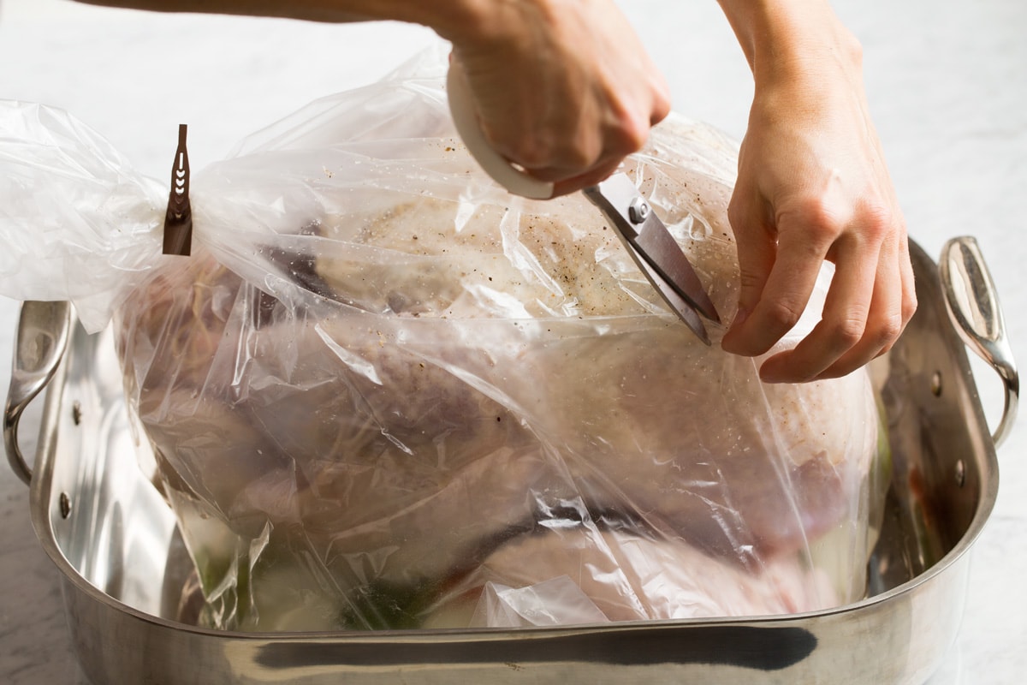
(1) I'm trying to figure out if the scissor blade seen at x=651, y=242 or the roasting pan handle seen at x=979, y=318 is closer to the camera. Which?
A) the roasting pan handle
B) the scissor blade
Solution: B
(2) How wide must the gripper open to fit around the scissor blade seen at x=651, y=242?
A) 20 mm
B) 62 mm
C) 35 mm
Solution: A
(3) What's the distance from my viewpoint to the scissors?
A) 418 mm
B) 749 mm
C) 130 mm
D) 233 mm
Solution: B
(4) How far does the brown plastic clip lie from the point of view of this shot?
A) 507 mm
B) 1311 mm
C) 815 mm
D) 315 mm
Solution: C
